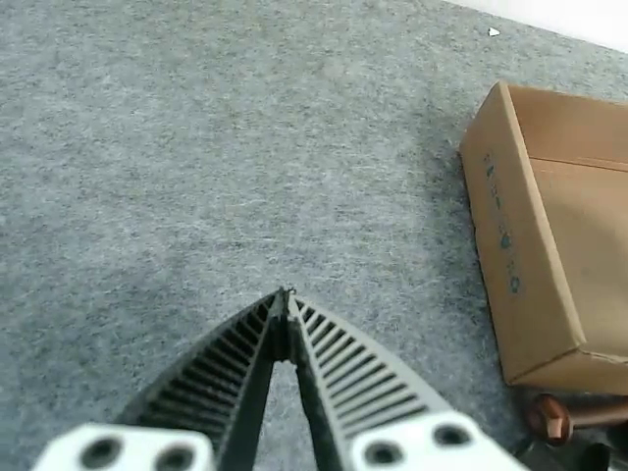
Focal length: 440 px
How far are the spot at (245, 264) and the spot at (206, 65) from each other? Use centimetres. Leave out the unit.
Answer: 15.6
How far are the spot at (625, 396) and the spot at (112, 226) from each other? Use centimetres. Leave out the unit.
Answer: 25.7
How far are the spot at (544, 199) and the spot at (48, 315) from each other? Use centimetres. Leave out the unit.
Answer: 26.9
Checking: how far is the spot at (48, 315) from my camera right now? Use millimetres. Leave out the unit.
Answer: 190
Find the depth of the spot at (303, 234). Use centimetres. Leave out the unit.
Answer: 23.1
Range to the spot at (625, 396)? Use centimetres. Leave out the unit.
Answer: 20.5
